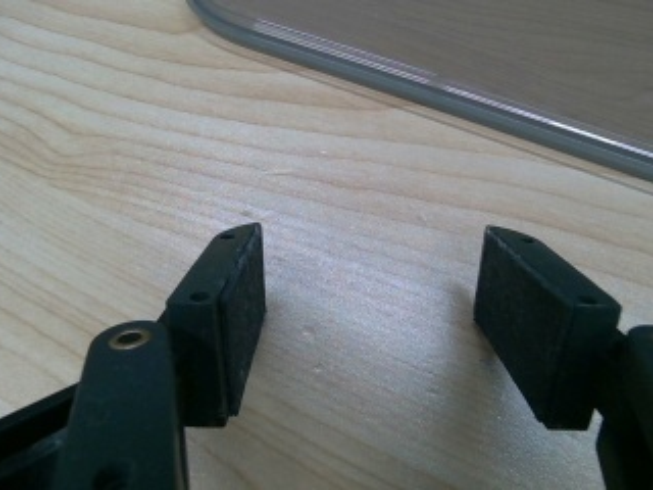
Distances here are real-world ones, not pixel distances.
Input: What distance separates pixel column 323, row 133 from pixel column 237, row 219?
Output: 3.9 centimeters.
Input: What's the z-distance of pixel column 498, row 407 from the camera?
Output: 9.6 centimeters.
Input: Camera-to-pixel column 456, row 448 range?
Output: 9.2 centimeters.
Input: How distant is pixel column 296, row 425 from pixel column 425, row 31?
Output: 13.6 centimeters.
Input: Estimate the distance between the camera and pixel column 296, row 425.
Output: 9.5 centimeters.
